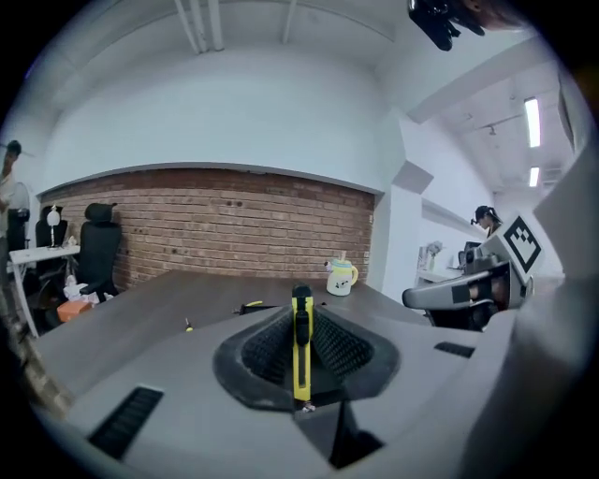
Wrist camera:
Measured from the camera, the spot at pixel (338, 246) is 41.4 inches away.
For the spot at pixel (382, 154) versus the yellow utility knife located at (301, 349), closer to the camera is the yellow utility knife located at (301, 349).
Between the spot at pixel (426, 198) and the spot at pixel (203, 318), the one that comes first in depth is the spot at pixel (203, 318).
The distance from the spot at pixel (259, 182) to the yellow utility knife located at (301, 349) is 38.1 inches.
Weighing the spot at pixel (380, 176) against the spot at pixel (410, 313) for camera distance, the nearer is the spot at pixel (410, 313).
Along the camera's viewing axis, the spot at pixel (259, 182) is 35.5 inches out.
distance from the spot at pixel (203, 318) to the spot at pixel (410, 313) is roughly 29.4 inches
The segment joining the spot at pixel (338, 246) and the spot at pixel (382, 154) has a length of 33.4 inches.
